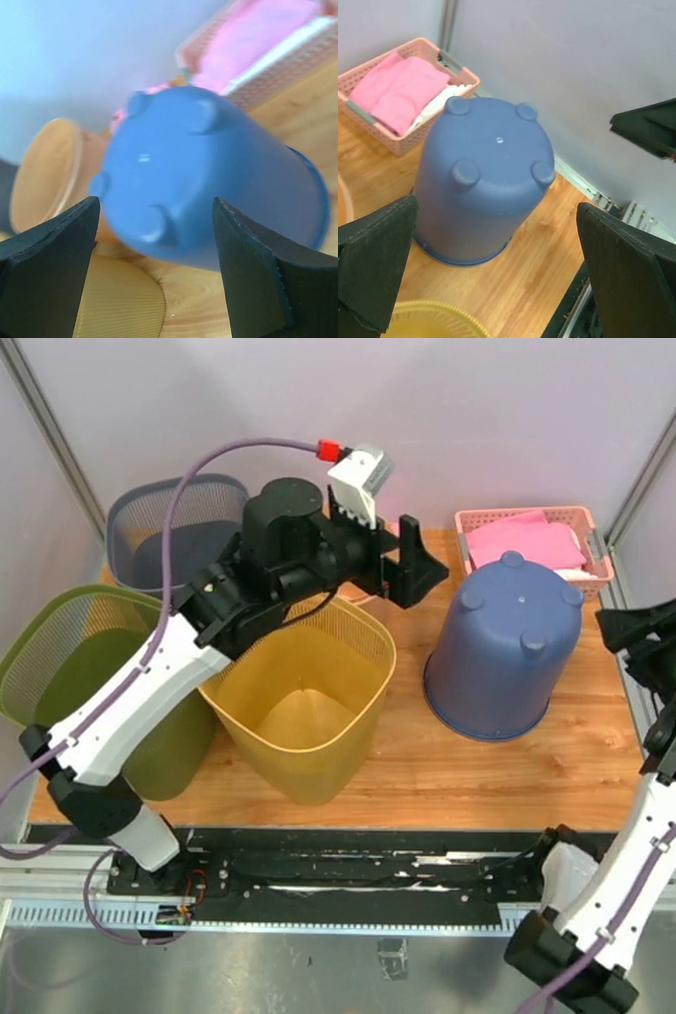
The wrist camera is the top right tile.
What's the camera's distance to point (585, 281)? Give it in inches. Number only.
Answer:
24.9
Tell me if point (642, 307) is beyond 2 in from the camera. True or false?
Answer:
true
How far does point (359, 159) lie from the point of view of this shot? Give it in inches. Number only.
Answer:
23.2
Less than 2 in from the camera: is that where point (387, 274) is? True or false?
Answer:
false
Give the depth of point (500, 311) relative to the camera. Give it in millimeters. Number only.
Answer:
529
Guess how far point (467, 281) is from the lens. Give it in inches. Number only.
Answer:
21.1
